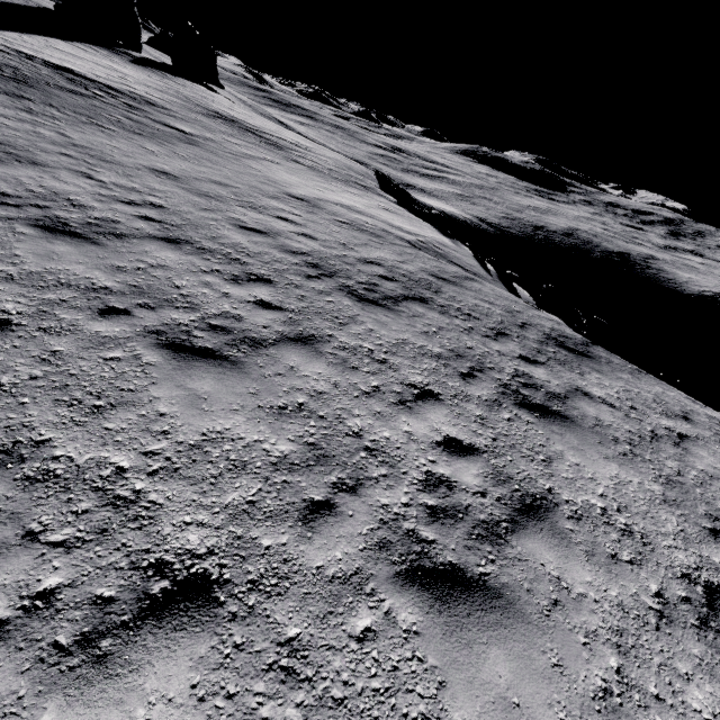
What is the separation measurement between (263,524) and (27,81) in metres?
20.3

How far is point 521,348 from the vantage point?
28.2 ft

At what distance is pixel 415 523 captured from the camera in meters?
3.84

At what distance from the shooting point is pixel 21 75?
14.4 metres

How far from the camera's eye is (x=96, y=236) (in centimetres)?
680

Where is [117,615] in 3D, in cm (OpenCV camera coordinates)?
(-170, 180, 253)

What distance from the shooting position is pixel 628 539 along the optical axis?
180 inches

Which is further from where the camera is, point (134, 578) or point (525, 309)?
point (525, 309)

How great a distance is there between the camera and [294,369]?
5344 millimetres

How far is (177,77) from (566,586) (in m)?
49.3

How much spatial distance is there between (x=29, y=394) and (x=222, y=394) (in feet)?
6.11

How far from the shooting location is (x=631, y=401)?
8094 mm

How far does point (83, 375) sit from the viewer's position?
412cm

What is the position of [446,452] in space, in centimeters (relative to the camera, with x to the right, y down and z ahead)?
(116, 126, 487)

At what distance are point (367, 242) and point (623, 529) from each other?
395 inches

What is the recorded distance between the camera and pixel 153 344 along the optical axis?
4871 mm

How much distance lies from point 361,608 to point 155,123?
67.6 ft

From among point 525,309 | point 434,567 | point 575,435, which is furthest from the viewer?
point 525,309

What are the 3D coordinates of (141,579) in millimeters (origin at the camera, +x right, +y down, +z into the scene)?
(-1662, 1671, 2734)

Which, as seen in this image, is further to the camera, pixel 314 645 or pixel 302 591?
pixel 302 591

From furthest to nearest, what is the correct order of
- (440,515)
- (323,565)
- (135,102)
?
(135,102)
(440,515)
(323,565)

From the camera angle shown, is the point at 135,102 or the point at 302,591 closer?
the point at 302,591

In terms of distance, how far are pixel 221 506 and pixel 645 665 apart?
4211 mm
